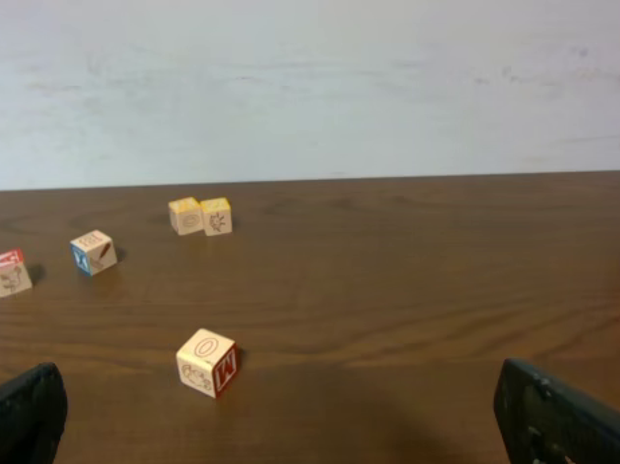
> Does the block @ [208, 356] stretch wider than 2.8 in? Answer in JSON.
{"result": false}
